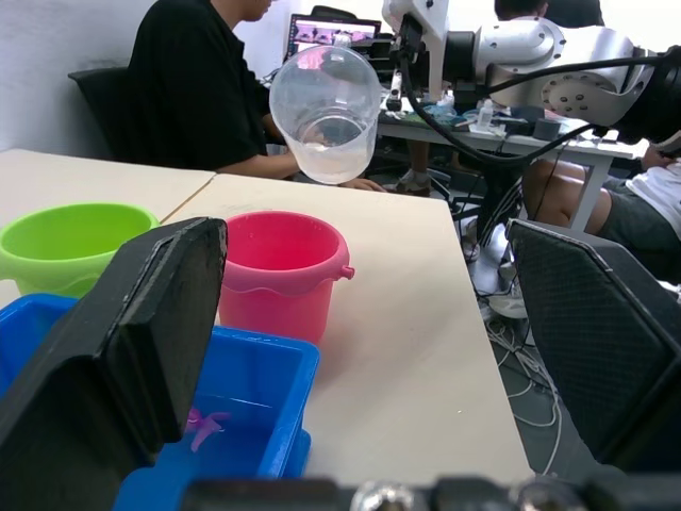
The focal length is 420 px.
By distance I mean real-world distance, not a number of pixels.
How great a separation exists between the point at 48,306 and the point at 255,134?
76.6 cm

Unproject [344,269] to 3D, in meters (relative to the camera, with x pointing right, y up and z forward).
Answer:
(0.005, -0.013, 0.310)

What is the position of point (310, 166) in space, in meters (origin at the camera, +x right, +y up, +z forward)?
(-0.026, 0.082, 0.402)

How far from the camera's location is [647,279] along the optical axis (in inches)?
2.56

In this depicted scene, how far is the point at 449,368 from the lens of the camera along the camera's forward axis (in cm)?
34.9

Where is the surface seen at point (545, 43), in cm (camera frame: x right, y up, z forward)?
(16.2, 16.1, 31.7)

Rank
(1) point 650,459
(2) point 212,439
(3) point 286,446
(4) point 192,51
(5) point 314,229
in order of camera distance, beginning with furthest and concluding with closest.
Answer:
(4) point 192,51 → (5) point 314,229 → (2) point 212,439 → (3) point 286,446 → (1) point 650,459

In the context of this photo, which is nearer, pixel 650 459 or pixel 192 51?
pixel 650 459

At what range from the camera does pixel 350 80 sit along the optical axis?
354 mm

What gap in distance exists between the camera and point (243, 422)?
0.861 feet

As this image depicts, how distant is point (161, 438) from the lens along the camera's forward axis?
0.07 meters

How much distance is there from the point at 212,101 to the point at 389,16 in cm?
63.0

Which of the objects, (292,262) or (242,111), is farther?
(242,111)

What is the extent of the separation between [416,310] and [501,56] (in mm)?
240

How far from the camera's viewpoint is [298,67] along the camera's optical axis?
0.36 meters

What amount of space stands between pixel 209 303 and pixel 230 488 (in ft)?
0.15

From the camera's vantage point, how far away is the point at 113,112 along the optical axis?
0.89m

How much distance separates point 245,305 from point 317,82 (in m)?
0.21

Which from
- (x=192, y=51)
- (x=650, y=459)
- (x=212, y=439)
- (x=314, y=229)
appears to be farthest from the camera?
(x=192, y=51)

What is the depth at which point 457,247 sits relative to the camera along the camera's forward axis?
0.55 metres

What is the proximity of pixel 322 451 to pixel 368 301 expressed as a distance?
18.2 centimetres

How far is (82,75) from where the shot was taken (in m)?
0.86

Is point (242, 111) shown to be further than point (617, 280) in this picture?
Yes
